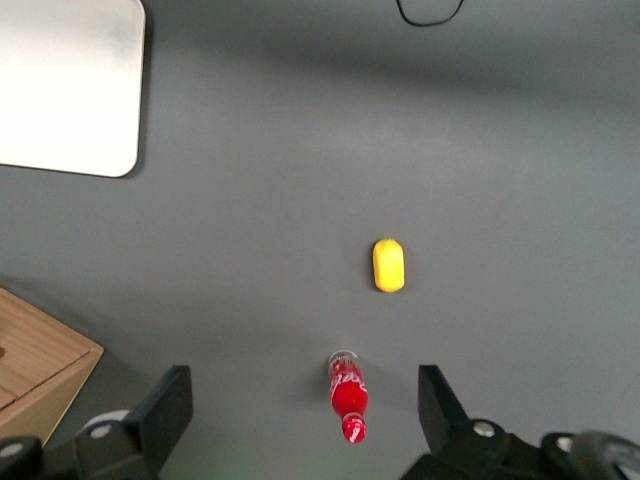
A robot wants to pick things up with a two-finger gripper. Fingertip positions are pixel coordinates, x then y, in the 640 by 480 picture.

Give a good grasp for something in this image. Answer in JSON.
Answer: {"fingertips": [[366, 264], [405, 262]]}

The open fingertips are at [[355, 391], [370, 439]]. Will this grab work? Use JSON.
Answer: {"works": true}

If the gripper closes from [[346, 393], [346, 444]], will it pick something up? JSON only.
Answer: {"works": true}

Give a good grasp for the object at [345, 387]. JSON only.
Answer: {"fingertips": [[330, 416], [374, 414]]}

